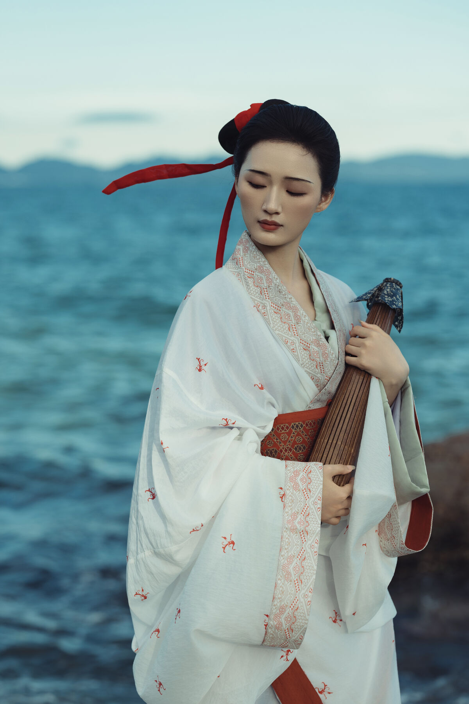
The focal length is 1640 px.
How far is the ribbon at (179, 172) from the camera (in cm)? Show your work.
Edges: (102, 191), (262, 103)
Physical span ≈ 31.4 cm
Span in the image = √((262 - 102)² + (191 - 103)²) = 183 px
Depth = focal length · physical span / span in the image = 1640 · 31.4 / 183 = 281.4 cm
